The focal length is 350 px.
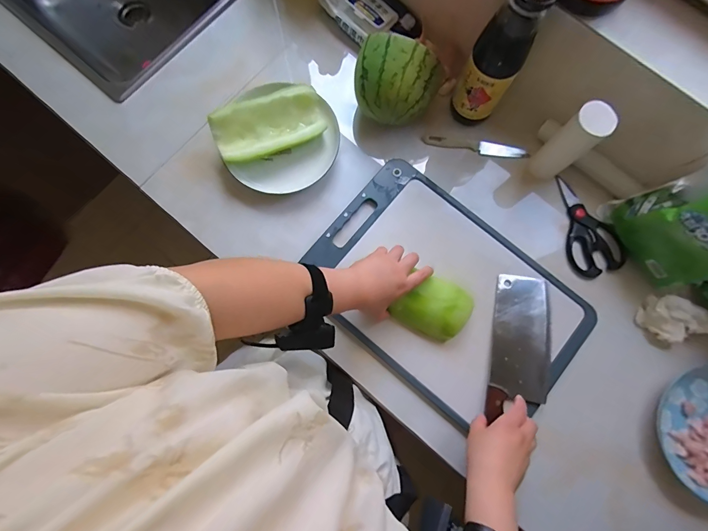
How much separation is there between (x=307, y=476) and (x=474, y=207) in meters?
0.519

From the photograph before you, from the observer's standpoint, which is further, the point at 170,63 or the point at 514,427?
the point at 170,63

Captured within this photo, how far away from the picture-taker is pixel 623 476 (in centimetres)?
55.0

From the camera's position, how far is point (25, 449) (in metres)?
0.144

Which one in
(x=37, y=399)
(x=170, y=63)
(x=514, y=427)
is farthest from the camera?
(x=170, y=63)

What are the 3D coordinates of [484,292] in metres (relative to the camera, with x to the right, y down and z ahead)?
(0.211, 0.044, 0.570)

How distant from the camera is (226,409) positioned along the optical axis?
0.714ft

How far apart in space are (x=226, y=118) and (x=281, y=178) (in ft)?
0.404

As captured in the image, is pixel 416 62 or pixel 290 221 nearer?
pixel 416 62

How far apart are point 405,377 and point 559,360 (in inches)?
9.71

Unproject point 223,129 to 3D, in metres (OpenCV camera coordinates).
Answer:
(-0.210, -0.219, 0.566)

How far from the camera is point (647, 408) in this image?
0.552 meters

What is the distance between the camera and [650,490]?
0.544m

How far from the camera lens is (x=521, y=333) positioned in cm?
56.2

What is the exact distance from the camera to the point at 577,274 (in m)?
0.592

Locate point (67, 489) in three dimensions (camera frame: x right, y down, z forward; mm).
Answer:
(-104, 81, 128)

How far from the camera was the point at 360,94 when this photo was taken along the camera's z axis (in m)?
0.559

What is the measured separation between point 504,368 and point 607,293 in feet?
0.716

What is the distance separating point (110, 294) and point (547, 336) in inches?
22.90

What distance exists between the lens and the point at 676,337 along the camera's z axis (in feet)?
1.813

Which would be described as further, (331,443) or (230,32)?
(230,32)

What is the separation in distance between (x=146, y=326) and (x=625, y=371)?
66.9 cm

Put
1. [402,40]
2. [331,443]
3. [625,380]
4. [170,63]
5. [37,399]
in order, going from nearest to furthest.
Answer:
[37,399] < [331,443] < [402,40] < [625,380] < [170,63]
